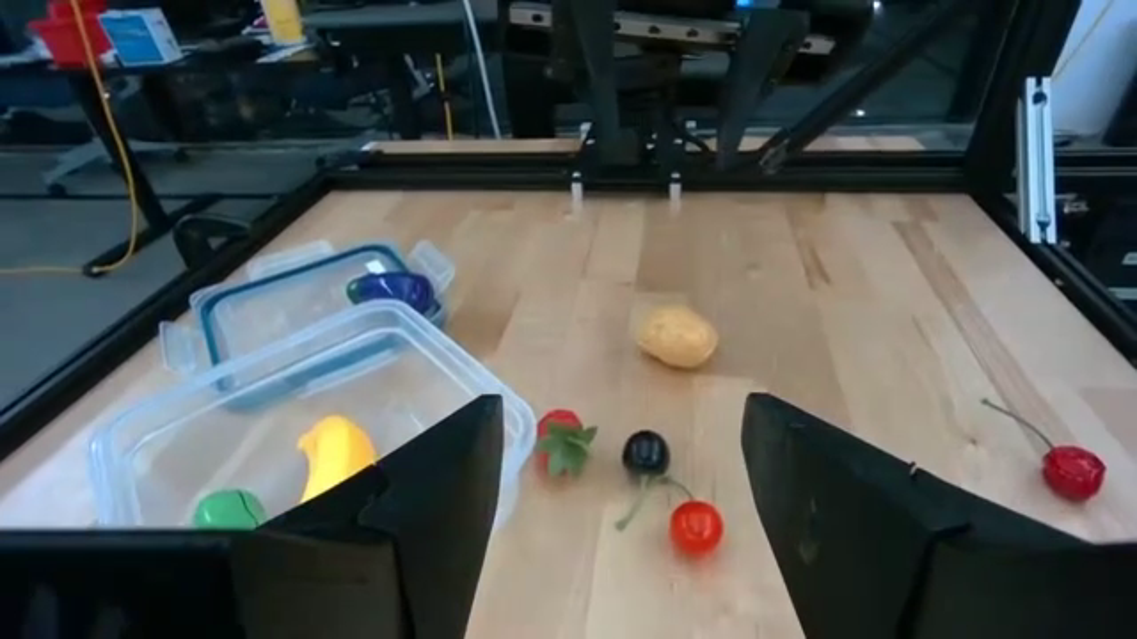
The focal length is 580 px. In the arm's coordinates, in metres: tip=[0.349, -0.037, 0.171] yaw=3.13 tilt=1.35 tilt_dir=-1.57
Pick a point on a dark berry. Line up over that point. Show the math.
Dark berry: at (644, 451)
Spot straight below the gripper: below the image
Error right in the image ≈ 0.021 m
Error up in the image ≈ 0.142 m
Image right, in the arm's axes = (cos(yaw), sin(yaw)) = (cos(3.13), sin(3.13)) = (-1.000, 0.012)
Image up, in the arm's axes = (-sin(yaw), cos(yaw)) = (-0.012, -1.000)
Move = error right × image right + error up × image up = 0.021 × (-1.000, 0.012) + 0.142 × (-0.012, -1.000) = (-0.023, -0.142) m
Target = tip + move = (0.349, -0.037) + (-0.023, -0.142) = (0.326, -0.179) m
Length of the move = √((-0.023)² + (-0.142)²) = 0.144 m
Lined up before the move (within 0.02 m)? 0.144 ≥ 0.02, so no
